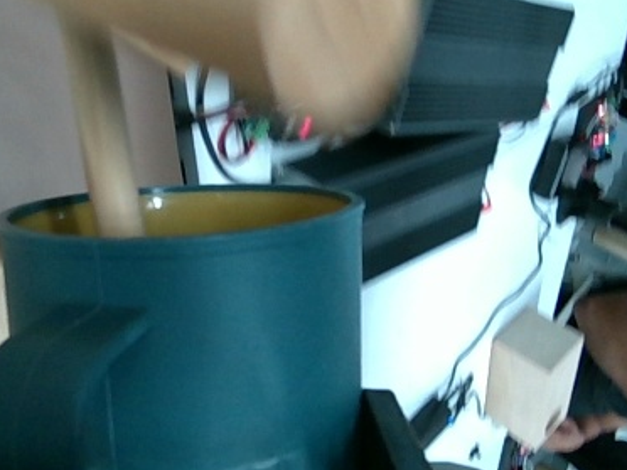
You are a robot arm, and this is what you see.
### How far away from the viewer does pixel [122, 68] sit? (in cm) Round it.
I'd estimate 38 cm.

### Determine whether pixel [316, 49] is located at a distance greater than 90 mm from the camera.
no

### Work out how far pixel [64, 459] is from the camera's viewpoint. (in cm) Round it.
I'd say 9 cm.

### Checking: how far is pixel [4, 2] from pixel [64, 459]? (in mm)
Estimated: 295 mm.

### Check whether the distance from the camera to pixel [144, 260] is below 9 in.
yes

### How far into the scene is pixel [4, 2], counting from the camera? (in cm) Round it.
Close to 31 cm.

